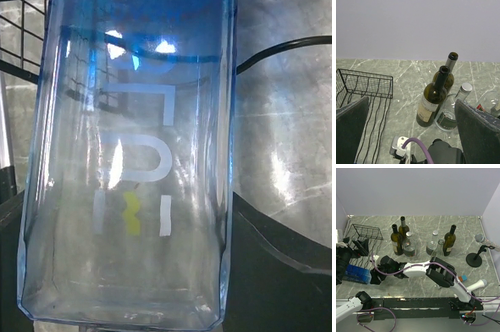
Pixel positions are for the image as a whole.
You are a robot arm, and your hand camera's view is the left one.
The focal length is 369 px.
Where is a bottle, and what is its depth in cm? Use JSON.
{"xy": [135, 109], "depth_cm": 10.5}
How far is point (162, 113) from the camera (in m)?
0.10
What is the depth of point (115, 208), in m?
0.10
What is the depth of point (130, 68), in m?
0.11
